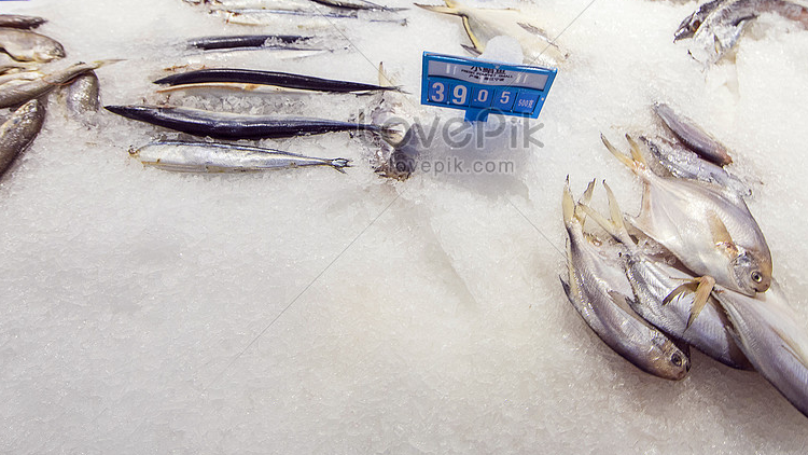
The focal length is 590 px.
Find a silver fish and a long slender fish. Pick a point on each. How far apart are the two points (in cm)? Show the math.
Silver fish: pixel (224, 157), depth ≈ 62.0 cm
Long slender fish: pixel (237, 123), depth ≈ 64.6 cm
Difference across the image ≈ 3.6 cm
Depth difference = 64.6 - 62.0 = 2.6 cm
Total distance = √(difference across the image² + depth difference²) = √(3.6² + 2.6²) = 4.4 cm
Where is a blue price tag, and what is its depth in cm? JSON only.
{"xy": [484, 86], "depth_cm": 60.4}
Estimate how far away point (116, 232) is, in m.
0.573
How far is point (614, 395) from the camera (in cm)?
49.1
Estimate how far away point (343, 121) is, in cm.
66.6
